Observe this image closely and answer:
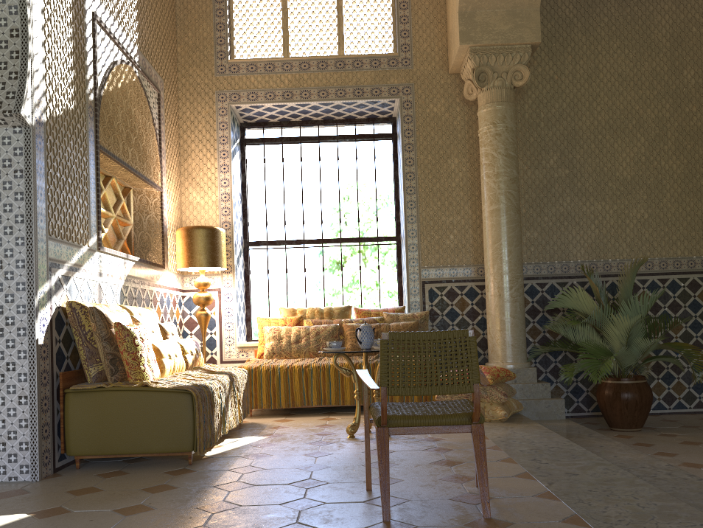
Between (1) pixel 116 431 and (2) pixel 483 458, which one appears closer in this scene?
(2) pixel 483 458

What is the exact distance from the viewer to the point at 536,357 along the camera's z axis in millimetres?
10553

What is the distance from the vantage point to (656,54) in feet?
36.1

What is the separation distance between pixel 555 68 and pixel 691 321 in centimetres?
471

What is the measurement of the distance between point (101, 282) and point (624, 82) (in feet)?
28.8

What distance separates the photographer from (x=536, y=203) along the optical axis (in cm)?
1079

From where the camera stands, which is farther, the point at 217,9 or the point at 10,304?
the point at 217,9

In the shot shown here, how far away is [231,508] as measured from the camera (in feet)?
14.7

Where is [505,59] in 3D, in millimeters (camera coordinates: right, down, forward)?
(2303, -3041, 9950)

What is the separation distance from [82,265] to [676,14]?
10091 millimetres

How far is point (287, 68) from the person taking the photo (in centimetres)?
1103

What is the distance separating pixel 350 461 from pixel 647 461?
117 inches

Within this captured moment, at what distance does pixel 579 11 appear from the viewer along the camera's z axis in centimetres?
1108

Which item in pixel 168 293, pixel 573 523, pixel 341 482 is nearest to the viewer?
pixel 573 523

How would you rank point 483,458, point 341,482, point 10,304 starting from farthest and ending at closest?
point 10,304, point 341,482, point 483,458

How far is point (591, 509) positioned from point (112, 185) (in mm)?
6956

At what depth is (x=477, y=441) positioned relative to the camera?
14.0 ft

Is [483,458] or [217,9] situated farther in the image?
[217,9]

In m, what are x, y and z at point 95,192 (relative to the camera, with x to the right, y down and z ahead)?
(-2.82, -0.78, 7.24)

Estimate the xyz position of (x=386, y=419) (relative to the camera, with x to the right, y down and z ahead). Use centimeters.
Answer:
(23, 101, 421)

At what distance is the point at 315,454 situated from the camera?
631cm

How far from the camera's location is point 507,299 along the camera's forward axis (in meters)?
9.72

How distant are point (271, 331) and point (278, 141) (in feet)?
12.4
